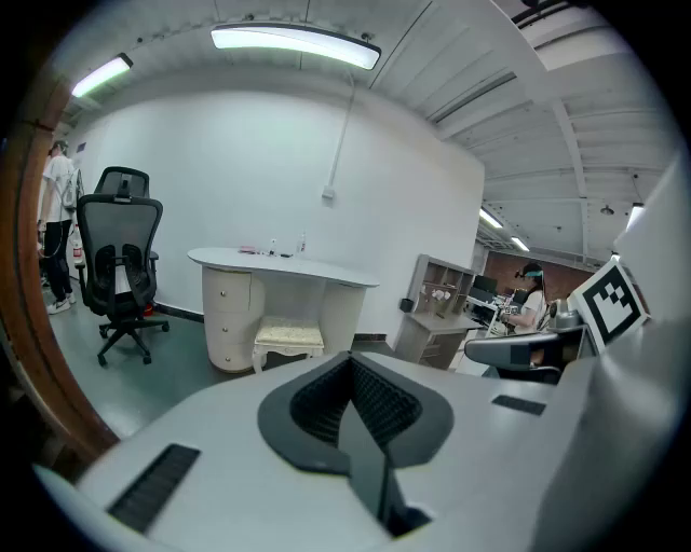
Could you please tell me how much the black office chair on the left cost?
Sorry, the photo can't show its price.
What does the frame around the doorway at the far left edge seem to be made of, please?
It looks like wood.
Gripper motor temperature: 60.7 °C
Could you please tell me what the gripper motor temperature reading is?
It is 60.7 °C.
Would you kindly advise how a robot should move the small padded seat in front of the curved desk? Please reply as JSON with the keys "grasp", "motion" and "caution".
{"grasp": "hold it firmly by the rigid frame beneath the cushion", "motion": "lift it slightly and draw it straight out from the desk", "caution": "avoid knocking its legs against the desk or dragging them on the floor"}
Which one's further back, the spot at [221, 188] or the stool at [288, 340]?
the spot at [221, 188]
